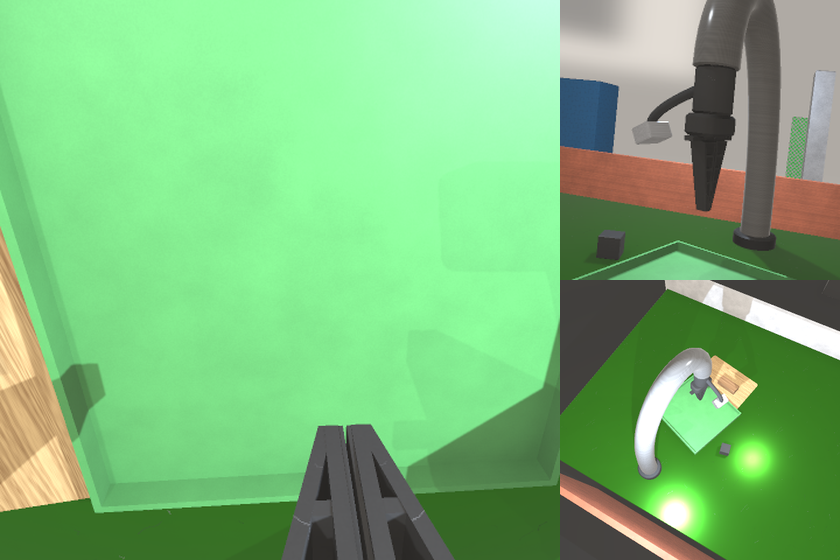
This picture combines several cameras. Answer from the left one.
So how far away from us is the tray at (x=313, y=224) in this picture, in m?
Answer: 0.213 m.
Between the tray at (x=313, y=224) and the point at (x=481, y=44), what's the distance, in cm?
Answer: That's roughly 9.7 cm.
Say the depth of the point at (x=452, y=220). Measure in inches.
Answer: About 8.3 in from the camera.
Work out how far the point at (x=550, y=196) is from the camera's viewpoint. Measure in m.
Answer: 0.207 m, roughly.
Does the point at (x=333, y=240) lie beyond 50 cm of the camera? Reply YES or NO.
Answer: NO
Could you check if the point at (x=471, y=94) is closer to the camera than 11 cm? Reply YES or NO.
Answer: NO
